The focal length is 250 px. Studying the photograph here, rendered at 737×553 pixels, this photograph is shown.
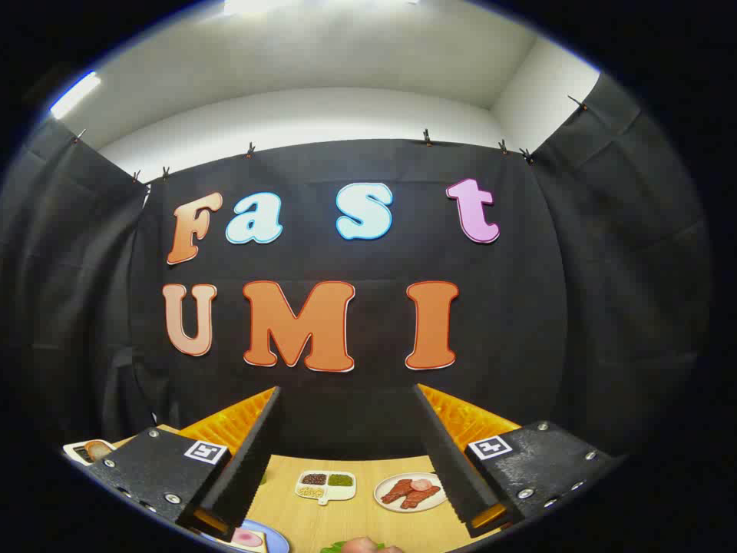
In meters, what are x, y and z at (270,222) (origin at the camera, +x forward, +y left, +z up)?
(0.757, 0.314, 0.205)

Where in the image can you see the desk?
(325,518)

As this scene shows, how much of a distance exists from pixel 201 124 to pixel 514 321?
2.024 meters

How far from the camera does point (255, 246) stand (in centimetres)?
75.6

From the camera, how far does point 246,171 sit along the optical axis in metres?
0.816

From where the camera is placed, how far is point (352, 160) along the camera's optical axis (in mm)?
783

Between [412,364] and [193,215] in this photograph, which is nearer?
[412,364]

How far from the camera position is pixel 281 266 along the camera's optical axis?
73.9 centimetres

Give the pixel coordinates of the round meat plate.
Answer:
(410, 491)

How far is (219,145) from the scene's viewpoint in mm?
1020

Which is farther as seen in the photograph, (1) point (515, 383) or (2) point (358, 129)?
(2) point (358, 129)

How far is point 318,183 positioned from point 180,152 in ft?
3.713

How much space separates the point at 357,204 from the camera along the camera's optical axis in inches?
29.29

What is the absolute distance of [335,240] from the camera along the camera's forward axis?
28.95 inches

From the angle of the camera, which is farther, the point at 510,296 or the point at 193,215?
the point at 193,215

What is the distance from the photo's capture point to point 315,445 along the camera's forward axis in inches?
25.64

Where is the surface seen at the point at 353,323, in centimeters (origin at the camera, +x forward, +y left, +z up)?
(70.2, 4.1, -15.3)

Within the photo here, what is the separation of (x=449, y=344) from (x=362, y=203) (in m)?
0.547

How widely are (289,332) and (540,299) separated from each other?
810 mm
